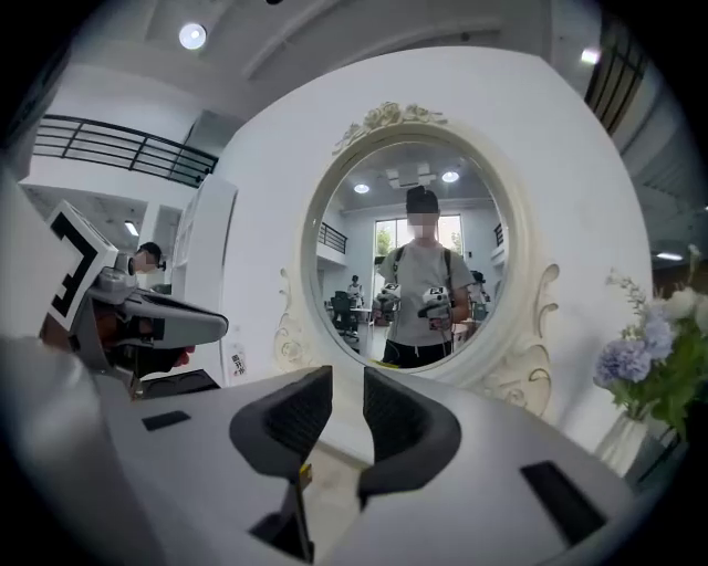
Question: Any idea how far the spot at (x=367, y=168) is from the spot at (x=467, y=179)?
(a) 253 mm
(b) 154 mm
Answer: (a) 253 mm

Question: So which is further, the spot at (x=367, y=168) or the spot at (x=467, y=179)?
(a) the spot at (x=367, y=168)
(b) the spot at (x=467, y=179)
Answer: (a) the spot at (x=367, y=168)

Question: how far is the spot at (x=333, y=282) from the spot at (x=304, y=271) in real life
(a) 10 mm
(b) 82 mm
(c) 20 mm
(d) 41 mm
Answer: (b) 82 mm

